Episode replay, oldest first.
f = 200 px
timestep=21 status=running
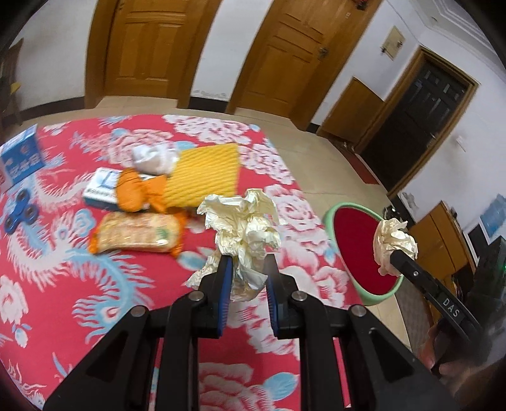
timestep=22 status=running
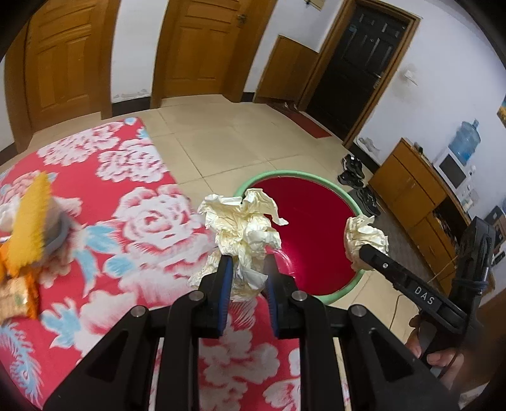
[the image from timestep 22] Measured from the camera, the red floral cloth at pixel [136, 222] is 18.3 cm away.
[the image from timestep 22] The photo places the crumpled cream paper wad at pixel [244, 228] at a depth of 12.1 cm.
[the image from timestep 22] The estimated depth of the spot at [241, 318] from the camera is 15.5 cm.
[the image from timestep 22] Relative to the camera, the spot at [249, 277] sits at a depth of 11.4 cm.
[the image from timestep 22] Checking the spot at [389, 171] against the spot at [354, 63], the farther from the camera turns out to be the spot at [354, 63].
